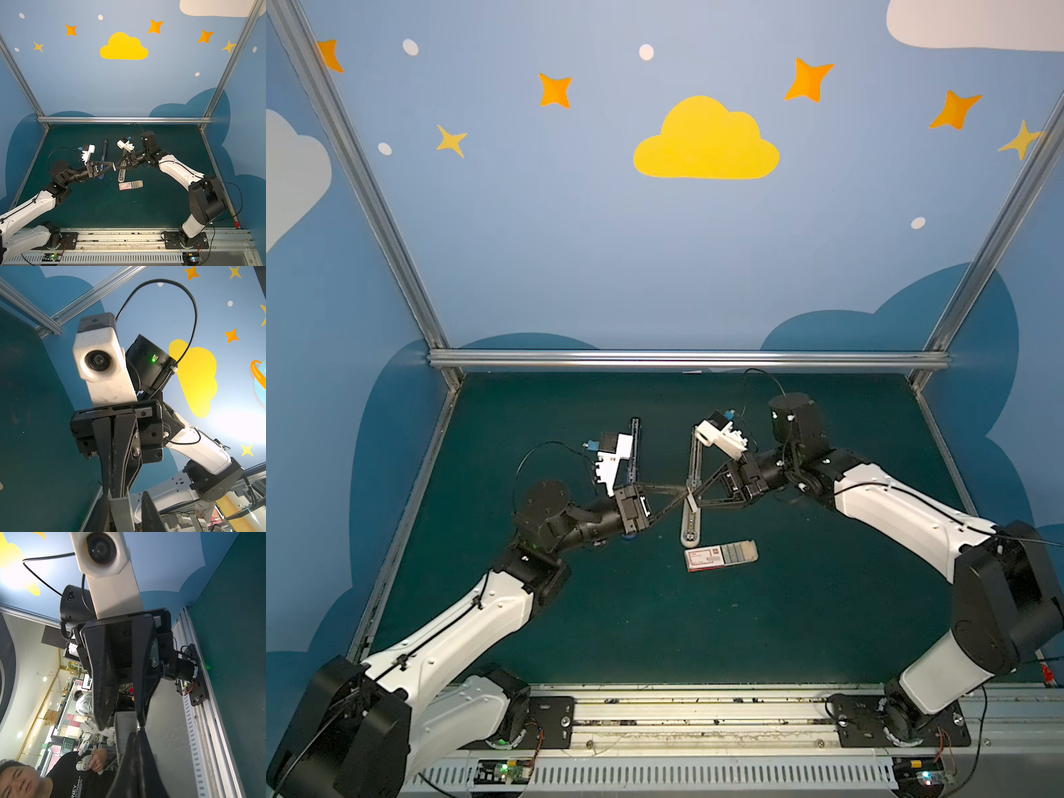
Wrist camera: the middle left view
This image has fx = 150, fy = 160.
Horizontal and vertical move so the jaws point at the strip @ (x=121, y=508)? Answer in a sentence. To face the strip @ (x=121, y=508) head-on, the hand should translate 0.2 cm left and 1.2 cm down.
The strip @ (x=121, y=508) — depth? Answer in a sentence. In camera coordinates, the strip @ (x=121, y=508) has a depth of 9.8 cm.
